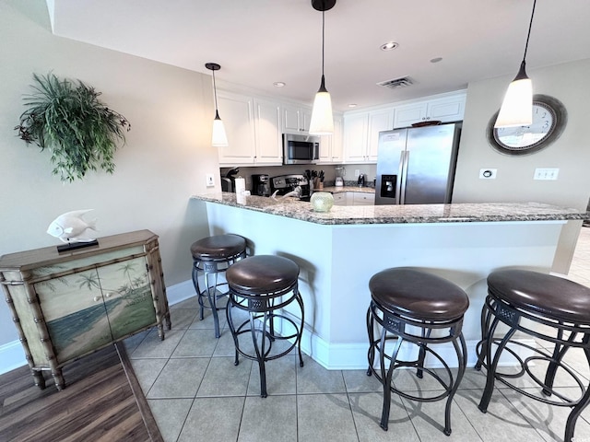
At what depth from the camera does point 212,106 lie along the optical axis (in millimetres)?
2414

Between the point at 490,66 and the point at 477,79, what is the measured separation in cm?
39

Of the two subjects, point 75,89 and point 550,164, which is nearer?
point 75,89

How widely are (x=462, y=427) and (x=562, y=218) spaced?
1236 millimetres

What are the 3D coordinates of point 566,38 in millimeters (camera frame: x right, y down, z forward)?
(2019, -1361, 1766)

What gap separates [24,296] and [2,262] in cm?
22

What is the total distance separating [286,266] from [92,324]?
1.35 m

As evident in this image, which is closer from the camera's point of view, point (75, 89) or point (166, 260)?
point (75, 89)

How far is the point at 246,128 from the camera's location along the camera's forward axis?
287 centimetres

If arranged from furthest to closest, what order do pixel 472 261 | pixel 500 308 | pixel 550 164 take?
pixel 550 164
pixel 472 261
pixel 500 308

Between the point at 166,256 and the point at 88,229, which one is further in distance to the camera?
the point at 166,256

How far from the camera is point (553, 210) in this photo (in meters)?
1.42

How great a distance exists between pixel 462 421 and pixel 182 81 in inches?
124

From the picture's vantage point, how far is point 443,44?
1.78 m

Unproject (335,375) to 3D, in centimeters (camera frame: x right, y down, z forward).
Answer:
(26, 100, 154)

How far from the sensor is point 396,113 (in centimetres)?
355

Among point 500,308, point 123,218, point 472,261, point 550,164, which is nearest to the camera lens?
point 500,308

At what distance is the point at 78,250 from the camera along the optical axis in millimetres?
1505

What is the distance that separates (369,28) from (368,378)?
7.41ft

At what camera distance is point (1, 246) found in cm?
155

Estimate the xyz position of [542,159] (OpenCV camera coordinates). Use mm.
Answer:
(2560, -634, 2455)

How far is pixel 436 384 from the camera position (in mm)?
1464

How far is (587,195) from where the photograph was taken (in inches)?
90.9
